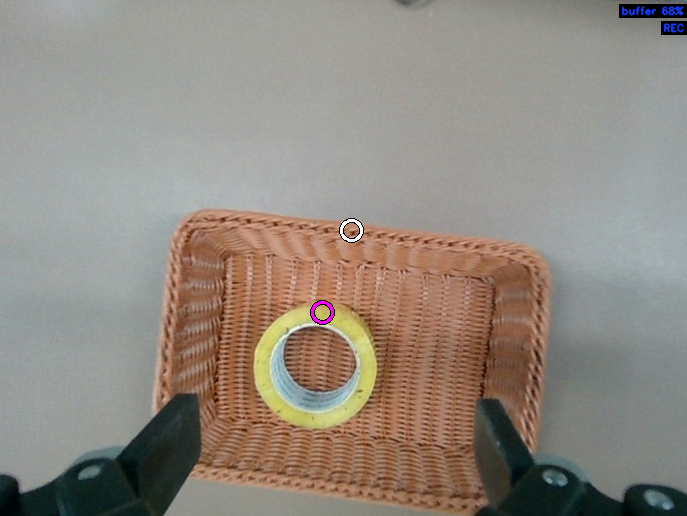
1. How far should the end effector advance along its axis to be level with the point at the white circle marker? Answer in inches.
10.4 in
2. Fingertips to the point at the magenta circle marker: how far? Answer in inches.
10.7 in
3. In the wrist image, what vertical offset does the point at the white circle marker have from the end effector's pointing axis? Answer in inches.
2.1 in up
